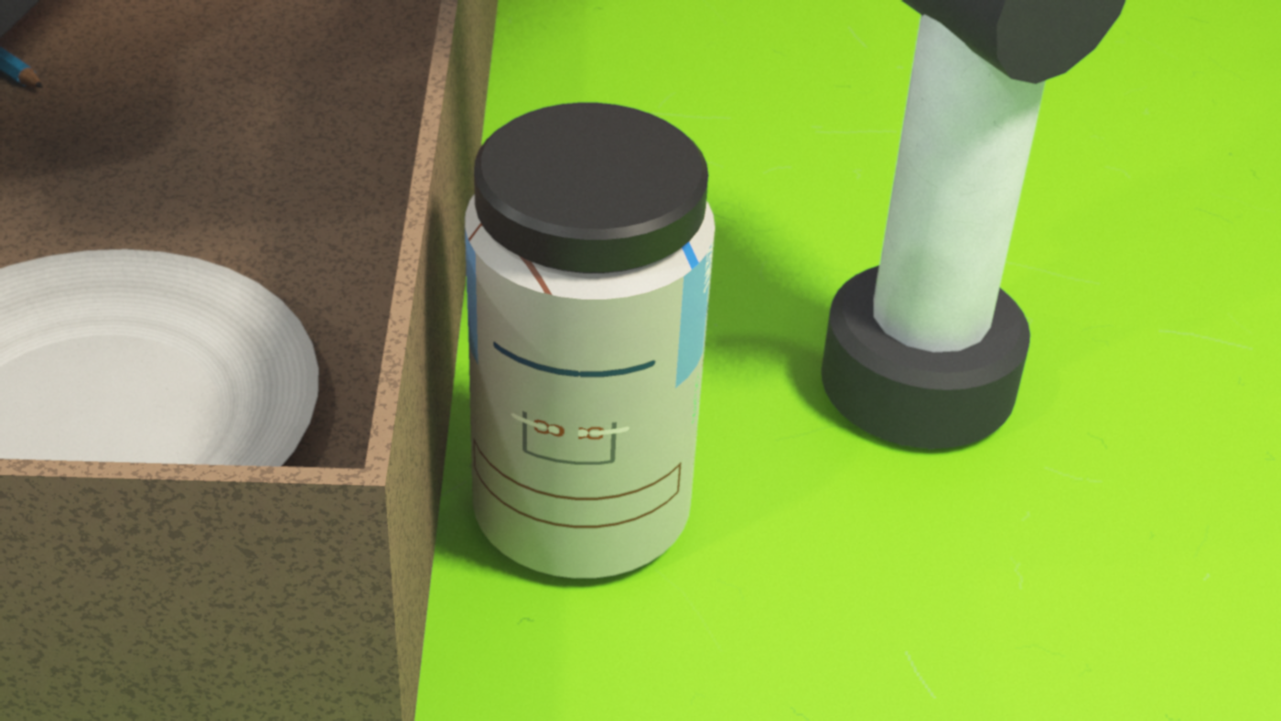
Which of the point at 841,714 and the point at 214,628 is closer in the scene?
the point at 214,628

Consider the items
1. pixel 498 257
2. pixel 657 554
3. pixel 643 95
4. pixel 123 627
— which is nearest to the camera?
pixel 123 627

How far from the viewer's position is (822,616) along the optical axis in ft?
1.817

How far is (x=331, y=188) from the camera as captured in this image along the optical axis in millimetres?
707

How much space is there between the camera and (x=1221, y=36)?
833 millimetres

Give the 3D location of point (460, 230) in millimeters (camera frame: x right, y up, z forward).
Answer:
(-64, 47, 638)

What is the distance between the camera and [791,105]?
773 millimetres

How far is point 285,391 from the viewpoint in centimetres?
59.7

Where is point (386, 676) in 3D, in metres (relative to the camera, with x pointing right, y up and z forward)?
(-0.067, -0.083, 0.467)

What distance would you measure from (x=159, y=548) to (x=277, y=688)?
5.8 cm

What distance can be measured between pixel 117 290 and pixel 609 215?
0.791 ft

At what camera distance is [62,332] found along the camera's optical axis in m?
0.627

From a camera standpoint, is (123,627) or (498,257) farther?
(498,257)

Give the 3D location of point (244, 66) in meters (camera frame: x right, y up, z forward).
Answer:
(-0.172, 0.128, 0.772)

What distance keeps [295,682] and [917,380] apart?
23.3cm

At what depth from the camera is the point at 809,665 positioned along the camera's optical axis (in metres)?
0.539

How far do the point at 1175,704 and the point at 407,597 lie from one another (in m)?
0.232

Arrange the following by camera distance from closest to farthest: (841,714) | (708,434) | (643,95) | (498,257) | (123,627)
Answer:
(123,627)
(498,257)
(841,714)
(708,434)
(643,95)

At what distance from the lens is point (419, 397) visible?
501mm

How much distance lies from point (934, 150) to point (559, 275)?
0.139 m

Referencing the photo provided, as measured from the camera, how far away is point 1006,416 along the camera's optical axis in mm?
616

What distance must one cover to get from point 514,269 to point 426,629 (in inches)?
4.95

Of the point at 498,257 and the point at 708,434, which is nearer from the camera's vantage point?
the point at 498,257
